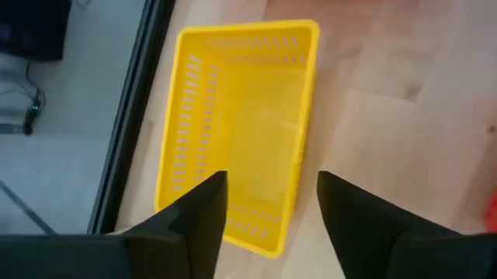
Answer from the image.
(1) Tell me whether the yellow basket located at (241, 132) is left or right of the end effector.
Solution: Left.
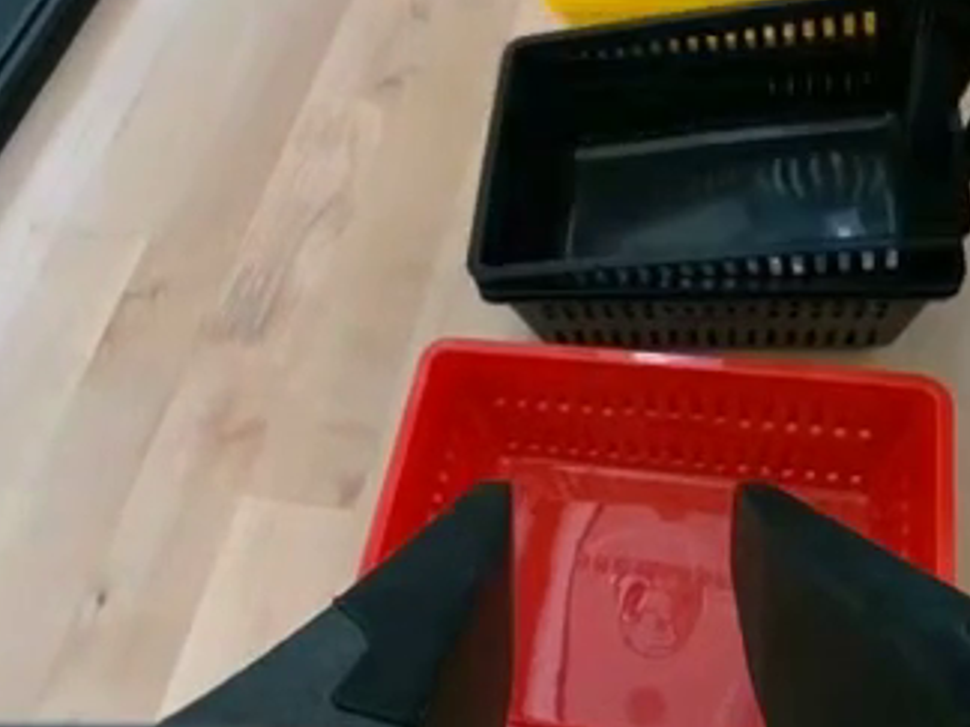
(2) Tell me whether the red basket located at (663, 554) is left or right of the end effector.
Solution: Right.
